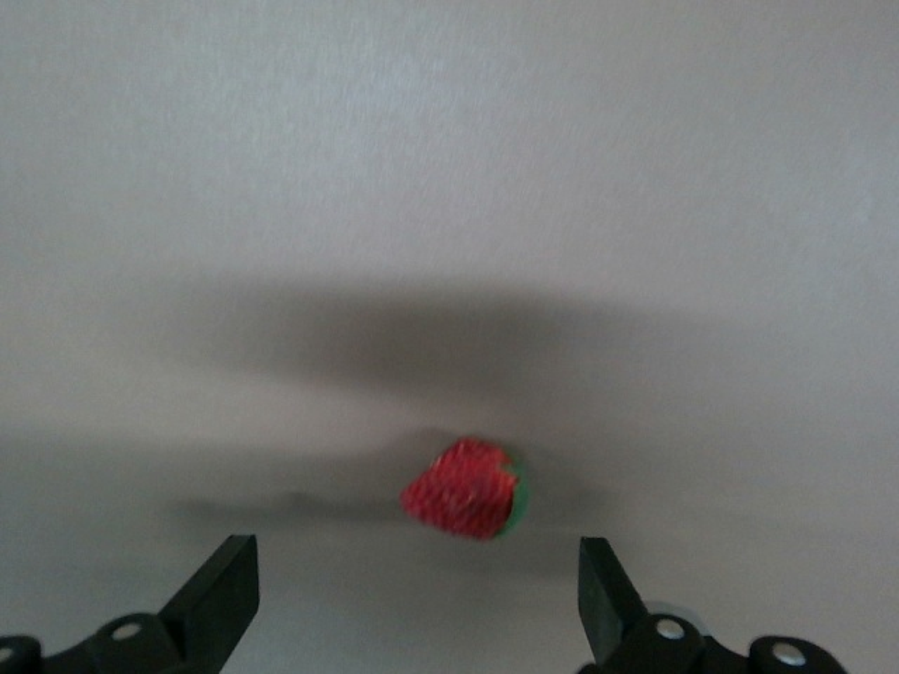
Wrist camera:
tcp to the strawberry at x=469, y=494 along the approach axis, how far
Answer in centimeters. 0.7 cm.
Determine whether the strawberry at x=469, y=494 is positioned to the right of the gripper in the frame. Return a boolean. True
